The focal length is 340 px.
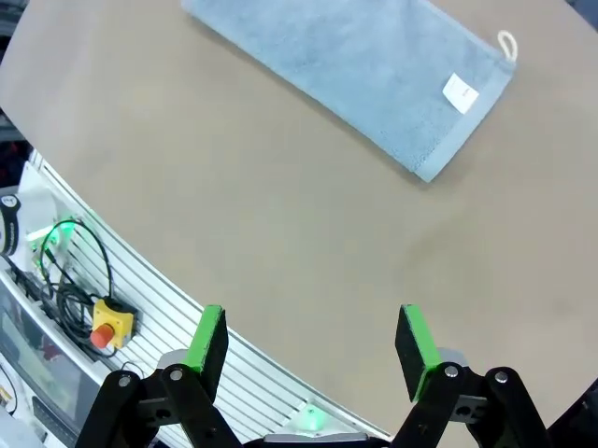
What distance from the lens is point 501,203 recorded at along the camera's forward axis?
1.053 feet

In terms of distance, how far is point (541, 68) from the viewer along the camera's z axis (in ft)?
0.918

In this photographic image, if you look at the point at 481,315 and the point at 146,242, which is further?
the point at 146,242

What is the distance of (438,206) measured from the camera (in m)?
0.337

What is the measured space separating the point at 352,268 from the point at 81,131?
0.425m

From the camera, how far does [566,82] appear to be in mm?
275

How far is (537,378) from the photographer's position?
344 millimetres

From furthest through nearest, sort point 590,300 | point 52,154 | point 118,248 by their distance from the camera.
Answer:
point 118,248 → point 52,154 → point 590,300

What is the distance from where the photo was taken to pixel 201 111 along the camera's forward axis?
36.9 cm

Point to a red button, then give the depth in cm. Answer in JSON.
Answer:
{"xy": [103, 336], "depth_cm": 53.0}

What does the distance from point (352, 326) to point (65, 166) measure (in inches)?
18.63

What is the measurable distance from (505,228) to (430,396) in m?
0.310

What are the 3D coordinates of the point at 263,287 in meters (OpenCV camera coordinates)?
(-0.043, 0.066, 0.394)

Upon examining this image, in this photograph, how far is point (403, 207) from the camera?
34.5cm

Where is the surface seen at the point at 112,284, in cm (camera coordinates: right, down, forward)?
(-38.7, 11.0, 61.9)

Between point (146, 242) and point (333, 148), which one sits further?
point (146, 242)

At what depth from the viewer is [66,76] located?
1.318ft

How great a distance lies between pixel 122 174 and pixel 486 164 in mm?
443
